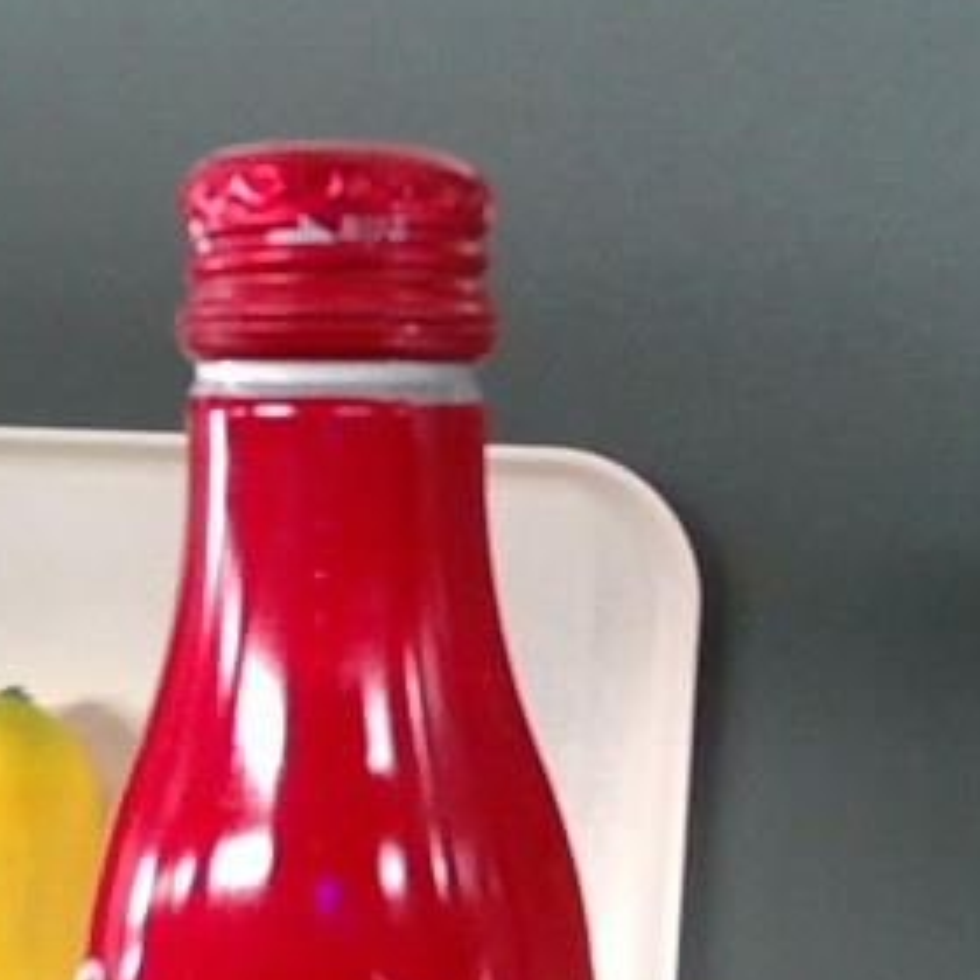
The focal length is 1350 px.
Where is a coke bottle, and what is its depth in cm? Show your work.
Position in the image: (330, 880)
Opposite edges: (120, 808), (558, 808)
Span in the image = 558 − 120 = 438 px
Actual span ≈ 3.8 cm
Distance from the camera = focal length × actual span ÷ span in the image = 1350 × 3.8 ÷ 438 = 11.7 cm
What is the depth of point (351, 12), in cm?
33.2
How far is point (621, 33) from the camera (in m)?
0.323
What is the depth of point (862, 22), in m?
0.315
